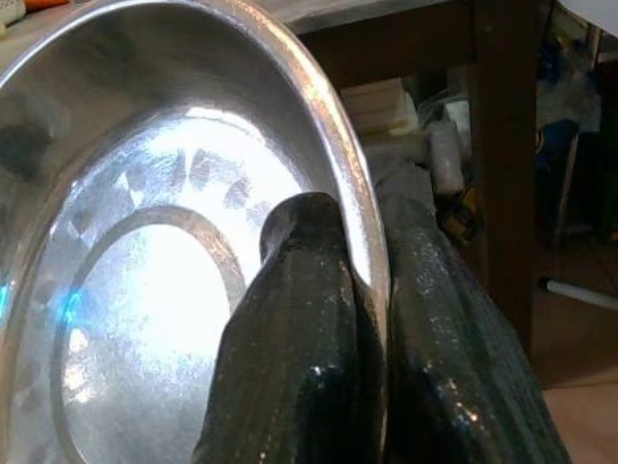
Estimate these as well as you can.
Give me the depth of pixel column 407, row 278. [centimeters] approx. 7.0 cm
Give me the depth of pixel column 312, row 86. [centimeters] approx. 8.7 cm
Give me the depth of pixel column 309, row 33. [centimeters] approx. 51.9 cm
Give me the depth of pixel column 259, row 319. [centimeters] approx. 6.4 cm
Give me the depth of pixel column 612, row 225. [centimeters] approx. 104.1 cm
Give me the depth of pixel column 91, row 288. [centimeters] approx. 16.6 cm
